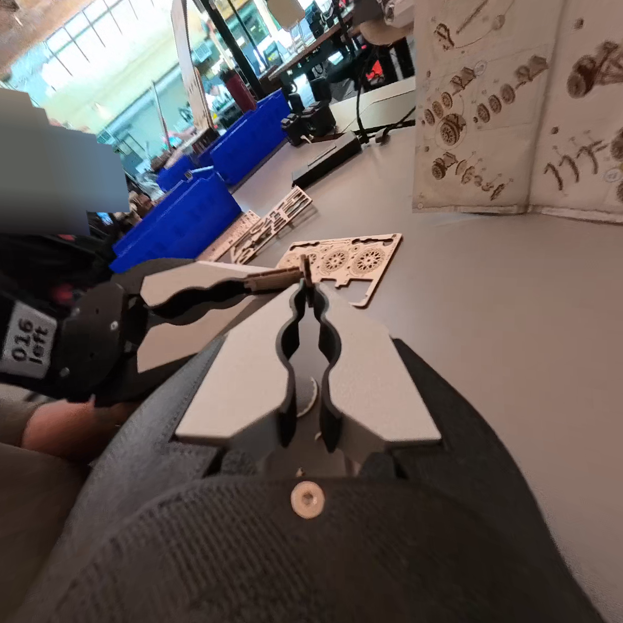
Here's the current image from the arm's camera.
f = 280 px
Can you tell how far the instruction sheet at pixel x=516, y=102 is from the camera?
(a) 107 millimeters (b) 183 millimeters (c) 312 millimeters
b
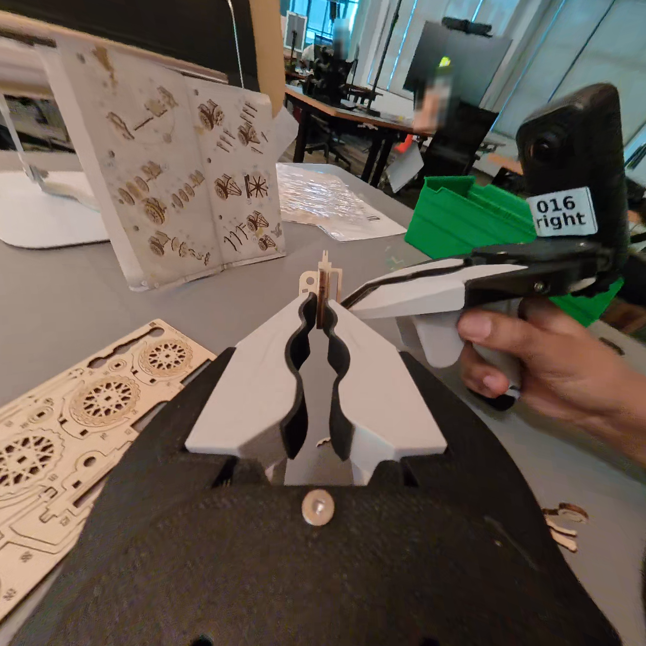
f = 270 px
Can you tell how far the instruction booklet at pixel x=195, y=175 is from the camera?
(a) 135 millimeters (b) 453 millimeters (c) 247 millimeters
c
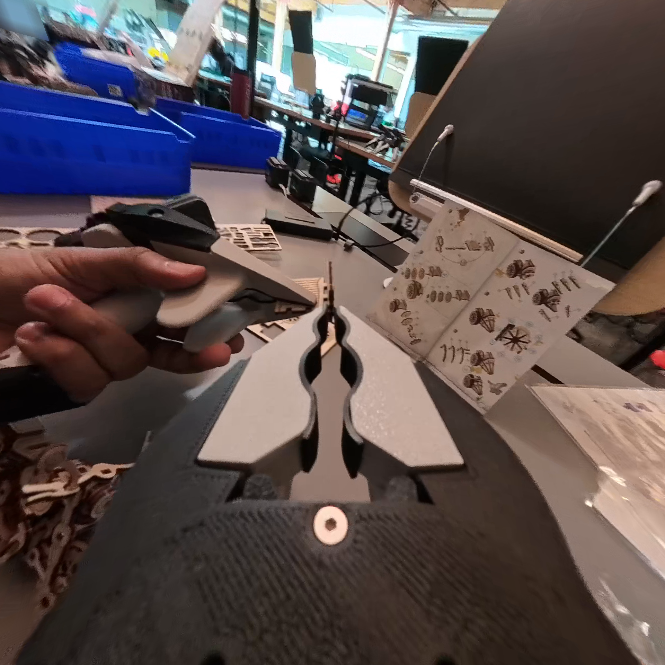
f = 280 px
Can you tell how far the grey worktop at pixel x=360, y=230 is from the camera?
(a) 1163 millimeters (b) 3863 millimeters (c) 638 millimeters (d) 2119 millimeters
c
